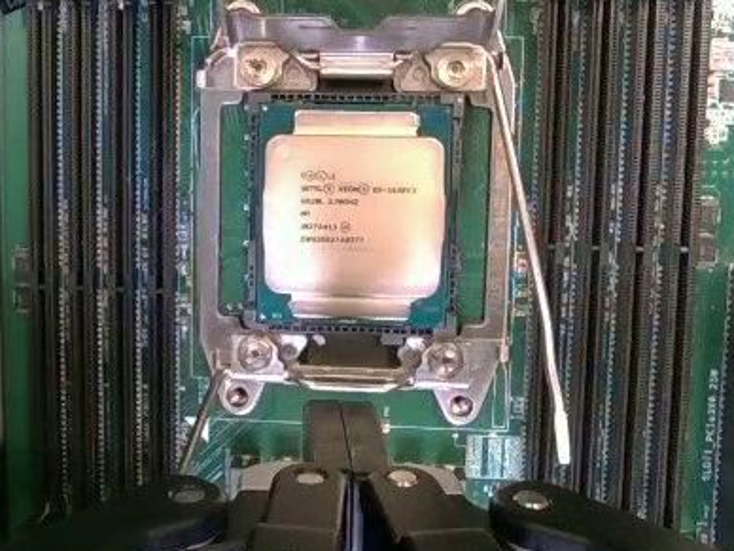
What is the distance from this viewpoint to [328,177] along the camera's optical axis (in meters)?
0.176

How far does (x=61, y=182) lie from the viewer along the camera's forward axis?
0.182m

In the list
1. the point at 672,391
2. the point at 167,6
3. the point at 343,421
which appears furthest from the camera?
the point at 672,391

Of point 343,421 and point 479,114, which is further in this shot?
point 479,114

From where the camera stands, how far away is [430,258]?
0.180 metres

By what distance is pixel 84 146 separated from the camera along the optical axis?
177 millimetres

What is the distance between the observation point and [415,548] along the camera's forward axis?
0.092m

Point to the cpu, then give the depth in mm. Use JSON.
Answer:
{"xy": [354, 207], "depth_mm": 178}

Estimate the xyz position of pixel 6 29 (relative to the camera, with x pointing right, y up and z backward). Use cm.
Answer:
(-9.0, 6.2, -17.4)

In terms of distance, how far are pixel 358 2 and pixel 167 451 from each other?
4.89 inches

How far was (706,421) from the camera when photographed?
7.71 inches

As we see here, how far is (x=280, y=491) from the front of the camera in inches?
4.27

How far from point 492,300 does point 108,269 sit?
0.096 meters

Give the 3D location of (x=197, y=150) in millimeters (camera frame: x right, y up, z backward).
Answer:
(-42, 31, -181)

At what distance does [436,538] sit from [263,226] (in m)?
0.100

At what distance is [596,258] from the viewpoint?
185mm

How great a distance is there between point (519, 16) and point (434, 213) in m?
0.052

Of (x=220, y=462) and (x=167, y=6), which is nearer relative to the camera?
(x=167, y=6)
